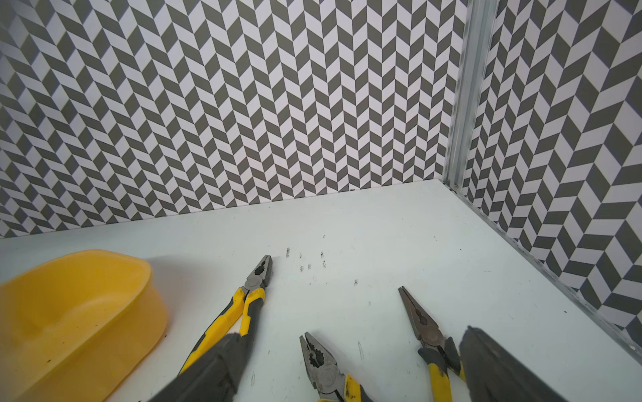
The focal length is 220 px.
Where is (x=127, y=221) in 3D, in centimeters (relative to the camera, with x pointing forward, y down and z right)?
(47.7, 2.9, -43.4)

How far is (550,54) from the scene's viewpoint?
28.0 cm

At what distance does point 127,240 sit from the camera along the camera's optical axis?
421mm

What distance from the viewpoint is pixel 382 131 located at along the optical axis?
43.8 cm

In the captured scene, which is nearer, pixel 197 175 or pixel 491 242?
pixel 491 242

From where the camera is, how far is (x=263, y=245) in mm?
370

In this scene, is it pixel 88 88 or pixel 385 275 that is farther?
pixel 88 88

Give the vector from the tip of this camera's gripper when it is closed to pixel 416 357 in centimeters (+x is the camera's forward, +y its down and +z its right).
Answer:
(12.1, 8.3, 7.6)

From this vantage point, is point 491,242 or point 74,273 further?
point 491,242

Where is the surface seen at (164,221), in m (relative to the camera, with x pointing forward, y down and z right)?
(0.467, 0.028, -0.349)

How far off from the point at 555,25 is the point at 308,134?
35.7 centimetres

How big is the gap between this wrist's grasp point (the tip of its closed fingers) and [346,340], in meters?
0.159

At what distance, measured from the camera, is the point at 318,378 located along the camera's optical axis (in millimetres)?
188

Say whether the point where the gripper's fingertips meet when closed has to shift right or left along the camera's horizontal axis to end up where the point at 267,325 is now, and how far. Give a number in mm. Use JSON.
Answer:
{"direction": "left", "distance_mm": 77}

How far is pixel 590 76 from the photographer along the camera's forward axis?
0.241 m

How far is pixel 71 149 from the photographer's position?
0.413 m

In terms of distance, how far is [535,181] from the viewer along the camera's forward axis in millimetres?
320

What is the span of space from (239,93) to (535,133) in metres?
0.458

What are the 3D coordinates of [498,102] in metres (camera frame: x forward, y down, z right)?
(0.373, -0.163, 0.277)

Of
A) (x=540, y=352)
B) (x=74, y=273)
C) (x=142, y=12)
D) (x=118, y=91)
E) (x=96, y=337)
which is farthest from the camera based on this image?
(x=118, y=91)

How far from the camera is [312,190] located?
487mm

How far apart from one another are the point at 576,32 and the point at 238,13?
0.433 meters

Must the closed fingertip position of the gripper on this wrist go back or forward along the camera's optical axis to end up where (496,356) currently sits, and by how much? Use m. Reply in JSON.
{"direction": "back", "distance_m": 0.023}

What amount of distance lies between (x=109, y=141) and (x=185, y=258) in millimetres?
264

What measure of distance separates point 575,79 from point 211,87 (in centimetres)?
50.2

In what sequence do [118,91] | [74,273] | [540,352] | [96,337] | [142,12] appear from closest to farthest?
[96,337], [540,352], [74,273], [142,12], [118,91]

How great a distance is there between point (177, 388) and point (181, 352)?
22.3 centimetres
